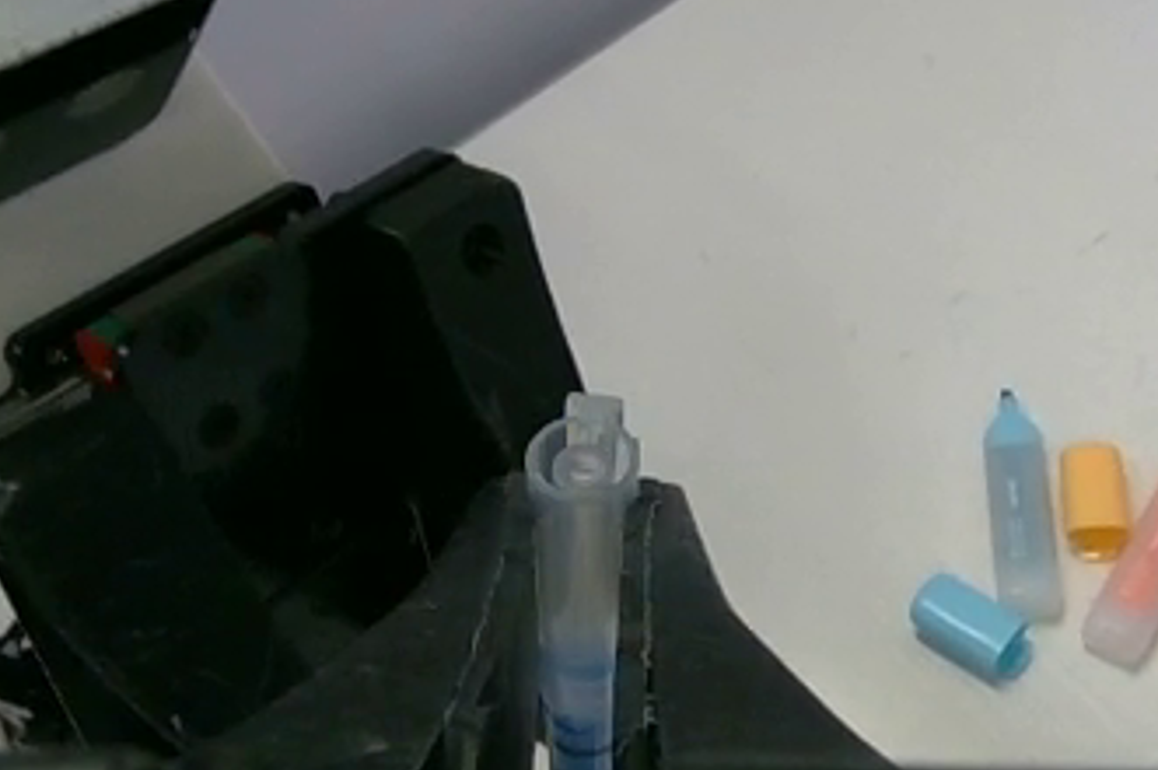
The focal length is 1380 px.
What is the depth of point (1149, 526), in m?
0.519
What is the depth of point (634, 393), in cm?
63.6
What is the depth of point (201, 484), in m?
0.187
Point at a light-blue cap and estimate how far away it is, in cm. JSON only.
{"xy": [977, 631], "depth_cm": 50.5}
